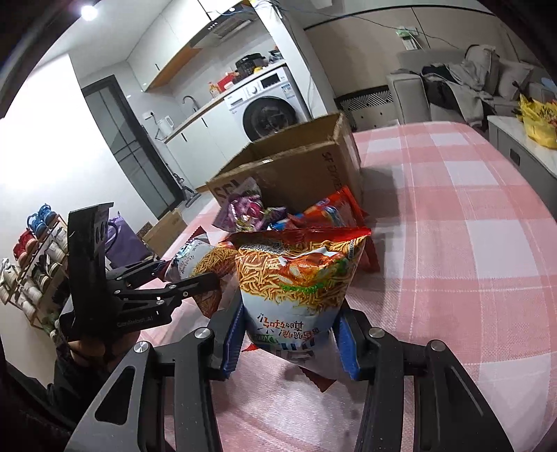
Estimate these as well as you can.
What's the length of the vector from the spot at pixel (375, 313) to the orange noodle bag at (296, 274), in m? About 0.129 m
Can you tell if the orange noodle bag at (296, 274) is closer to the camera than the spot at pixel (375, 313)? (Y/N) Y
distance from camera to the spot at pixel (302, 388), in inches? About 5.9 in
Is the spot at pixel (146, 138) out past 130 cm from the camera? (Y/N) Y
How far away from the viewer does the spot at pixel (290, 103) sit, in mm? About 1598 mm
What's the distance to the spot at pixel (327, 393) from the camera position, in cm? About 13.9 cm
